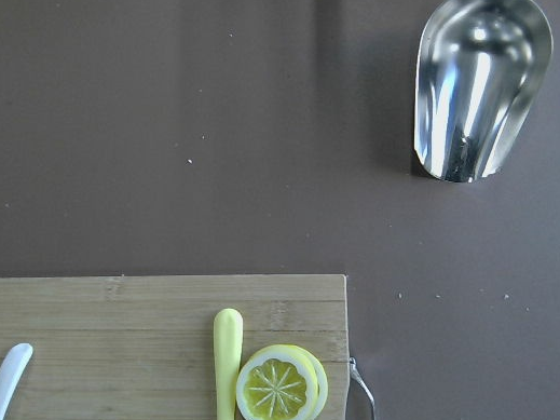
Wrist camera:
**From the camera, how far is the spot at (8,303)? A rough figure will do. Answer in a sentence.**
The spot at (8,303) sits 41 cm from the camera.

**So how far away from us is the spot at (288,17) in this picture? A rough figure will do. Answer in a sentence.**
From the lens, the spot at (288,17) is about 44 cm away.

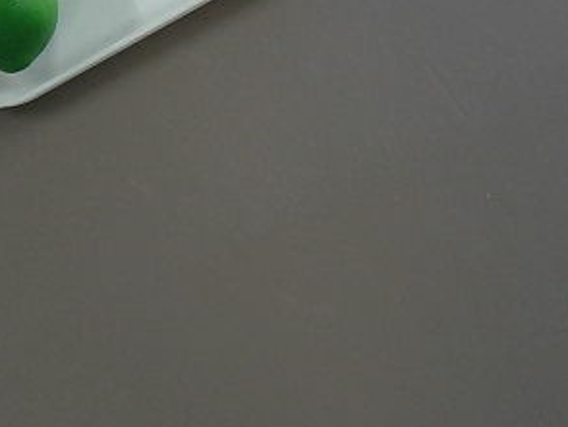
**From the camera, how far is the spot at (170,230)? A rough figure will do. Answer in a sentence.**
The spot at (170,230) sits 39 cm from the camera.

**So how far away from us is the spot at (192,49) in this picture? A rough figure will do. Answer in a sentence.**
From the lens, the spot at (192,49) is about 40 cm away.

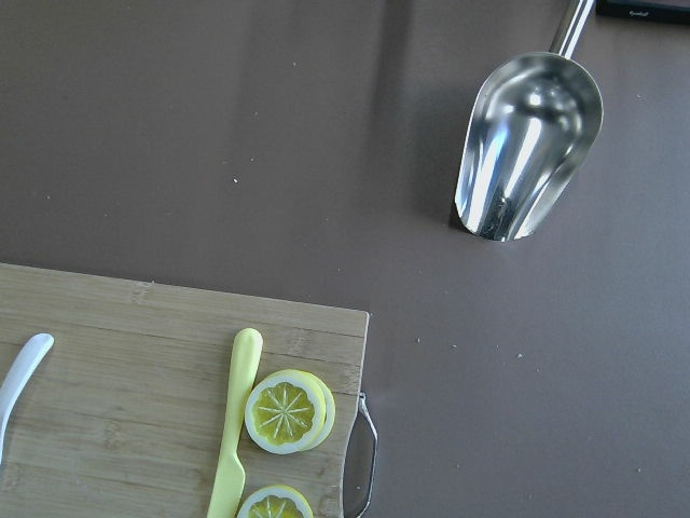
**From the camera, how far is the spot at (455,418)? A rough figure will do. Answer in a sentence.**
The spot at (455,418) sits 39 cm from the camera.

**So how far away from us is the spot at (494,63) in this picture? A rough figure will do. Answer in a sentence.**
From the lens, the spot at (494,63) is about 44 cm away.

